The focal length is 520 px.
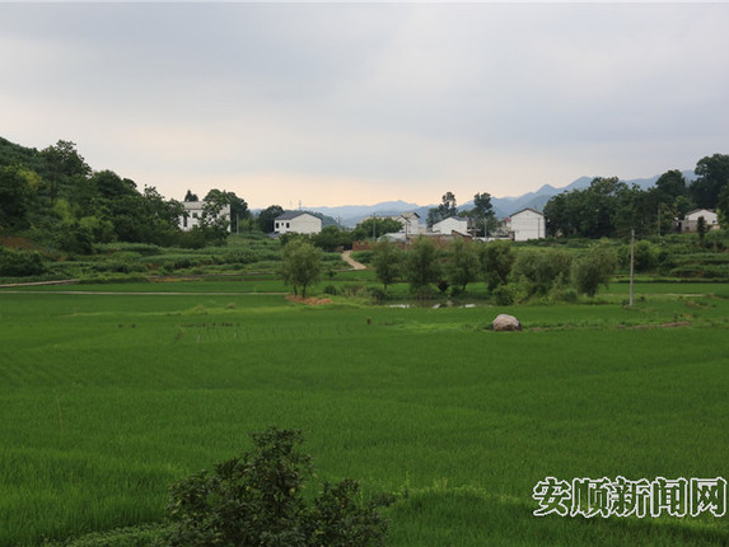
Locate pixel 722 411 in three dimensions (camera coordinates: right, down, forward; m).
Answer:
(9.11, 3.52, 13.53)

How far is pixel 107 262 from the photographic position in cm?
6480

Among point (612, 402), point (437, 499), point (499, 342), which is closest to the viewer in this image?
point (437, 499)

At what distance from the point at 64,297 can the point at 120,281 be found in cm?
1416

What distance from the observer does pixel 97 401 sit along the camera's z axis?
14135 mm

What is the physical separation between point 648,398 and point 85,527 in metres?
14.2

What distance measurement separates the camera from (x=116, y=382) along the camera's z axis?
56.0ft

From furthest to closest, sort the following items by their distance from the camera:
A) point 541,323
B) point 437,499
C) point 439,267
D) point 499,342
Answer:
point 439,267
point 541,323
point 499,342
point 437,499

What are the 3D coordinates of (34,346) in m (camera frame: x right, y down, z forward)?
(-14.74, 3.28, 22.74)

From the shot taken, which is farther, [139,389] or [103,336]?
[103,336]

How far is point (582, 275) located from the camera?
45789 mm

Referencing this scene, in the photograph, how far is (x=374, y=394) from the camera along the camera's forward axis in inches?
612

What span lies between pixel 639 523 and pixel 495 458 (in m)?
3.08

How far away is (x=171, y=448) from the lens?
9962mm

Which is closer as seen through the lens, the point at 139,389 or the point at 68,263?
the point at 139,389

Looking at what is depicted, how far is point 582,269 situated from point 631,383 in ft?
102

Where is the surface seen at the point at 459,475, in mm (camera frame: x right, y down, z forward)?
(1654, 3507, 9073)

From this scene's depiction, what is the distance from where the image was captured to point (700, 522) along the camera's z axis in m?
7.15

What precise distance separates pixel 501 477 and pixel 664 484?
8.59ft

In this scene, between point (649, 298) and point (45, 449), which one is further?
point (649, 298)

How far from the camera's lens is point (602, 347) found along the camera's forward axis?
22.7 m

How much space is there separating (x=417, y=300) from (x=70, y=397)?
133ft

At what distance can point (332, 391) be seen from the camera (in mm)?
16054
